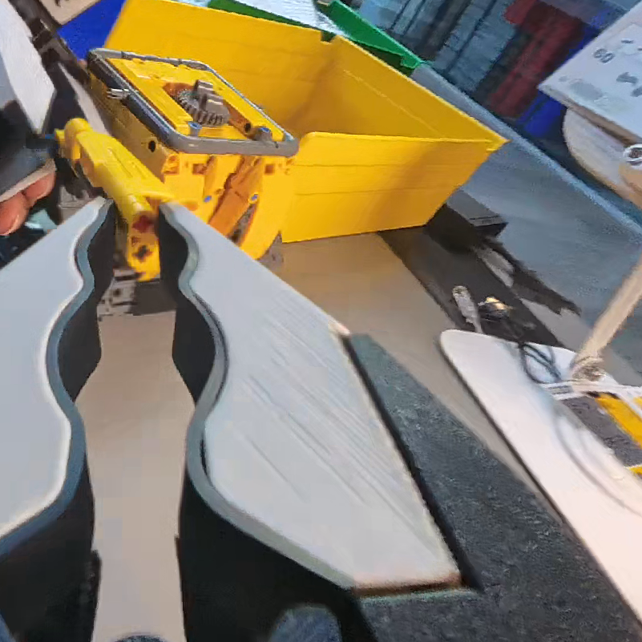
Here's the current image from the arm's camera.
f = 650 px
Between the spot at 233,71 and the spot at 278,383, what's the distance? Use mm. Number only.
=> 573
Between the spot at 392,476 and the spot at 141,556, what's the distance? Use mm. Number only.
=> 198
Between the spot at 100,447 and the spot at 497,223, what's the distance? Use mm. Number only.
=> 505
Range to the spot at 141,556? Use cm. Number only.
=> 24.7
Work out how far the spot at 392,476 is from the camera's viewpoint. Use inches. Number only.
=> 3.2
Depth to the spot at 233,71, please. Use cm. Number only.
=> 60.0
